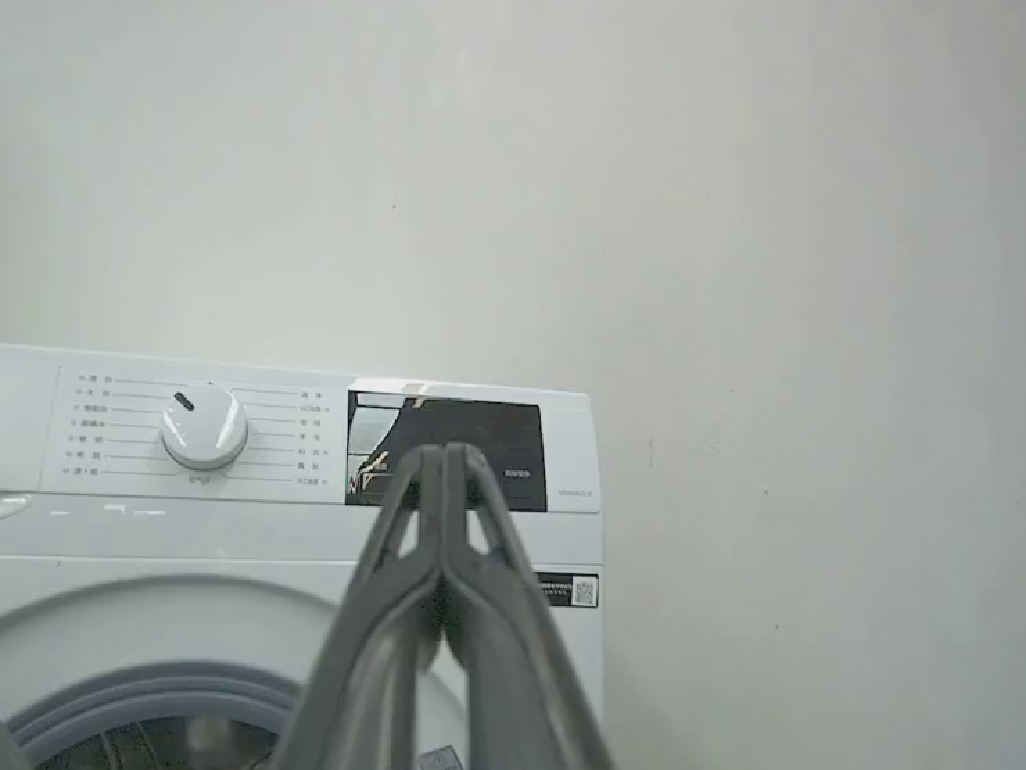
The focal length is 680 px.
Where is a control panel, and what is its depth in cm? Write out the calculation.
Location: (175, 430)
Edges: (139, 497), (150, 357)
Span in pixels = √((150 - 139)² + (497 - 357)²) = 140 px
True span ≈ 9.7 cm
Depth = focal length · true span / span in pixels = 680 · 9.7 / 140 = 47.1 cm
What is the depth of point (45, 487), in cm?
43.0
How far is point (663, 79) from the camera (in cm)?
118.6
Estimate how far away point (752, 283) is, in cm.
118.8
